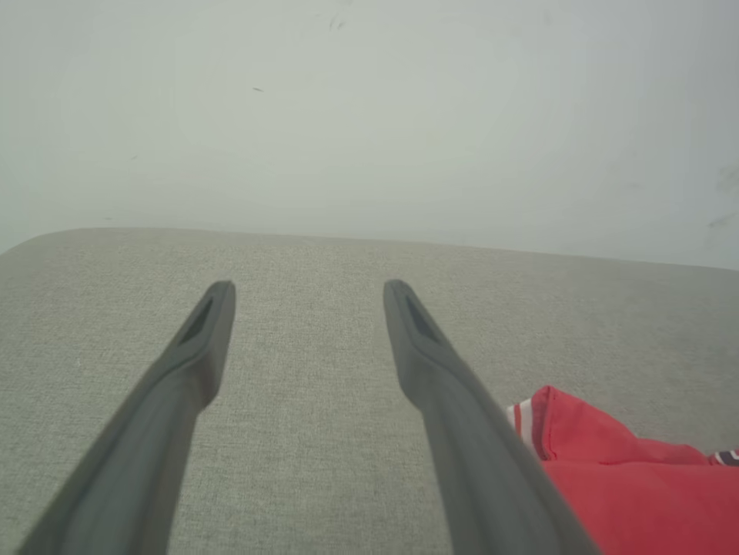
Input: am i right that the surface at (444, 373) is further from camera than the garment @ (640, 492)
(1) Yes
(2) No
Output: (2) No
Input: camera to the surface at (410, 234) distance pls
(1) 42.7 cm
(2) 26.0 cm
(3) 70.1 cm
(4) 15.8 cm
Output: (3) 70.1 cm
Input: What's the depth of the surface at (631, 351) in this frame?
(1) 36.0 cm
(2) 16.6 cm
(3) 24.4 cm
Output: (1) 36.0 cm
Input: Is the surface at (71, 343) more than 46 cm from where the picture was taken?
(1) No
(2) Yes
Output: (1) No
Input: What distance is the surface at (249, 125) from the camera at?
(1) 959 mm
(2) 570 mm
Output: (2) 570 mm
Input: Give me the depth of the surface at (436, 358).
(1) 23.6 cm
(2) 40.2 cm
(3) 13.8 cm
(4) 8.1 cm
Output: (4) 8.1 cm
